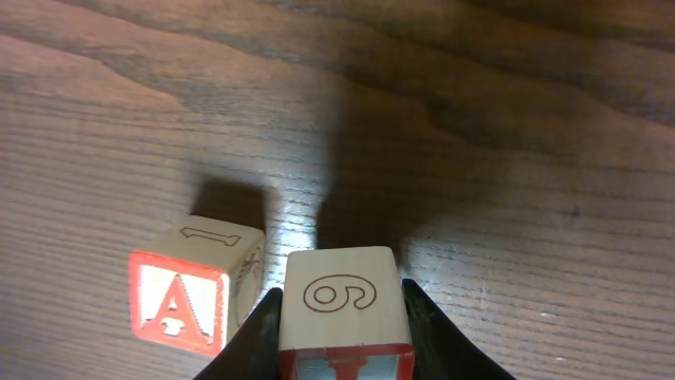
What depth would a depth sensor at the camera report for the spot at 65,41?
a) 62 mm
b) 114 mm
b
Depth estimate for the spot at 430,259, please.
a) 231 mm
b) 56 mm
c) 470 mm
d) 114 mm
d
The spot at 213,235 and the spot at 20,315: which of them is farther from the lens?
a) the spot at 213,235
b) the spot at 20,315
b
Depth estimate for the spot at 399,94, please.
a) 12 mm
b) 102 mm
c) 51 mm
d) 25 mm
b
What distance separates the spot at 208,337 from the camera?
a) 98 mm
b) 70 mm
a
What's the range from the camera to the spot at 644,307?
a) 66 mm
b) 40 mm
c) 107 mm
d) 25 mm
c
